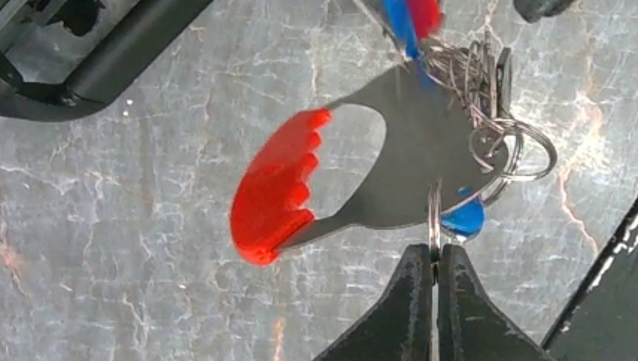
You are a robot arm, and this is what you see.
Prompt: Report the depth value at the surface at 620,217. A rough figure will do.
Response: approximately 37 cm

